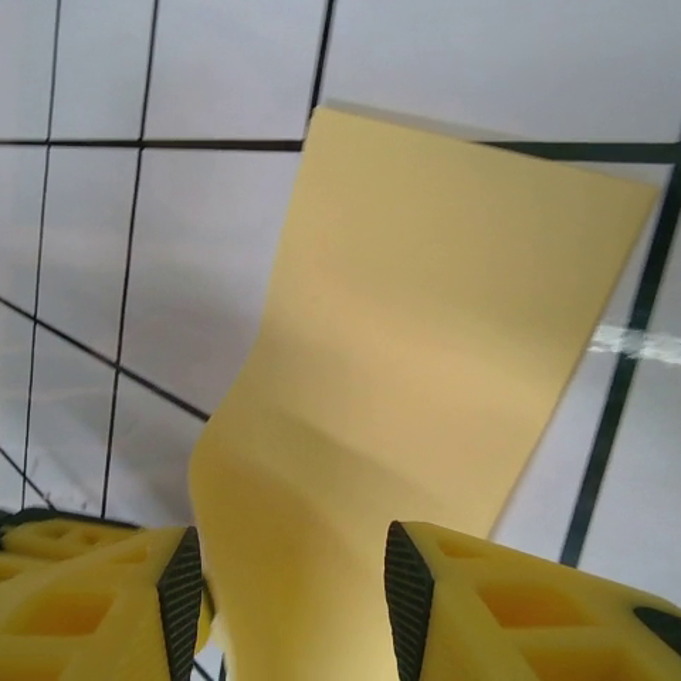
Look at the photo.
Looking at the image, how far left or right of the fingertips is the bowed paper at (439,327)?
Options: 1.5 inches left | 1.5 inches right
1.5 inches right
How far to go forward till I'm level with the bowed paper at (439,327)?
Options: 2.4 inches | 5.1 inches | 1.2 inches | 10.6 inches
2.4 inches
Along the gripper frame's vertical axis, how far is the bowed paper at (439,327) from where the gripper points?
0.5 inches up.
